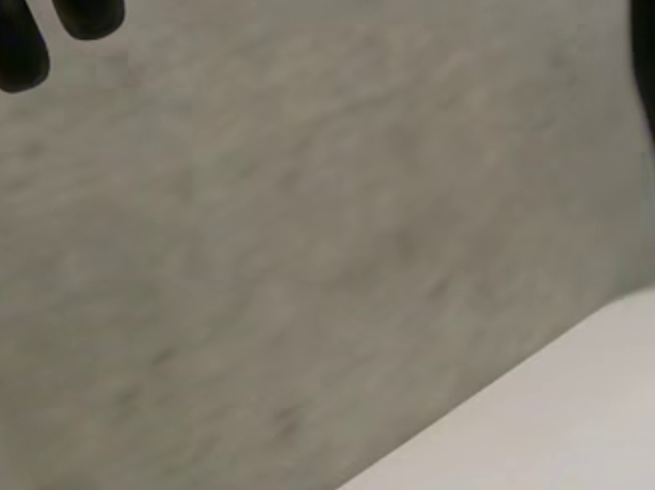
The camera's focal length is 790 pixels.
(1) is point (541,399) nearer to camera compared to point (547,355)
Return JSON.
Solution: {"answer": true}
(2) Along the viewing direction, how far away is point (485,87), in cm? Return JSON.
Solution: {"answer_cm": 84.0}
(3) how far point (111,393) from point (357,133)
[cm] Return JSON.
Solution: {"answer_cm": 32.9}
